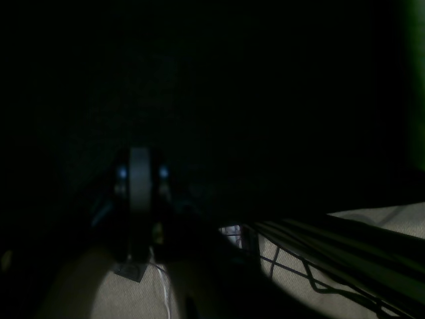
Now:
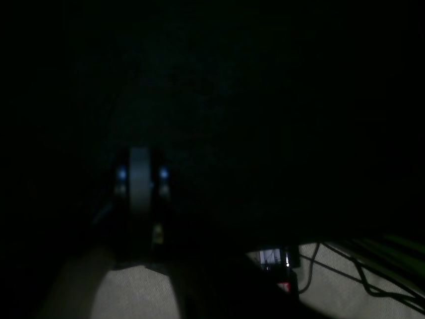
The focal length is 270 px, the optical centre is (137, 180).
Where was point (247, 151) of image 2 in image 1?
[191, 139]
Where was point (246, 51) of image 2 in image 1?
[191, 50]
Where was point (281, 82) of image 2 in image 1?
[222, 79]
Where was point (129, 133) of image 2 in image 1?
[84, 119]
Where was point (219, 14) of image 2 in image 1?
[168, 16]
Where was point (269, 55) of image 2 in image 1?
[211, 55]
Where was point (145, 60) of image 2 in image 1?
[100, 52]
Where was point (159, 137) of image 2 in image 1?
[111, 124]
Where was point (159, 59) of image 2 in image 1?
[113, 52]
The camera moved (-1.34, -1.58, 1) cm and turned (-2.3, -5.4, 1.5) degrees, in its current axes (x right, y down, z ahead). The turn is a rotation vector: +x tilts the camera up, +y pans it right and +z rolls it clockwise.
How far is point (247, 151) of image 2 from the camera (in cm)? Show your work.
Same point in image 1: (191, 139)
Lens distortion: small
With the camera's turn undone = (191, 139) rotated by (2.3, 5.4, -1.5) degrees = (217, 125)
Shift in x = 217 - 247 = -30 px
Pixels from centre = 217 - 137 = 80 px
Depth = (focal length × move right - pixels from centre × move ahead) / shift = (270 × (-1.34) - 80 × 1) / (-30) = (-361.8 - 80) / (-30) = -441.8 / (-30) = 14.7 cm
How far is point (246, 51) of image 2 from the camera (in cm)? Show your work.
Same point in image 1: (191, 50)
Lens distortion: small
With the camera's turn undone = (191, 50) rotated by (2.3, 5.4, -1.5) degrees = (216, 31)
Shift in x = 216 - 246 = -30 px
Pixels from centre = 216 - 137 = 79 px
Depth = (focal length × move right - pixels from centre × move ahead) / shift = (270 × (-1.34) - 79 × 1) / (-30) = (-361.8 - 79) / (-30) = -440.8 / (-30) = 14.7 cm
